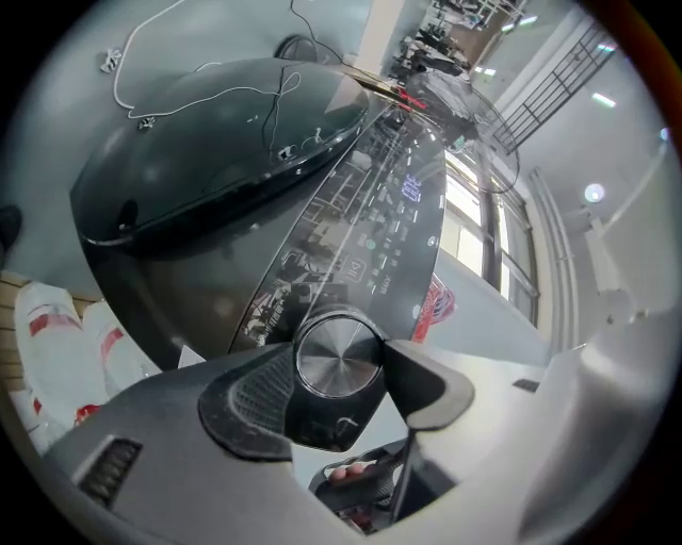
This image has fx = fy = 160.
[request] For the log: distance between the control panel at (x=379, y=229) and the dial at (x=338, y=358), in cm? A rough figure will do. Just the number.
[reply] 11
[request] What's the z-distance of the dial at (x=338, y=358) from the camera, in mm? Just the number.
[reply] 92
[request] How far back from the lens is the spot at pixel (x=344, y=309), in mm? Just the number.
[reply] 106
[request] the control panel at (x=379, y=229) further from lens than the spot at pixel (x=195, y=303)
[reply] Yes
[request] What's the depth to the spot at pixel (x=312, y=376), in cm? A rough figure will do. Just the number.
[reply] 9
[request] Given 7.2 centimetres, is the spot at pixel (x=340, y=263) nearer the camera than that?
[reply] No
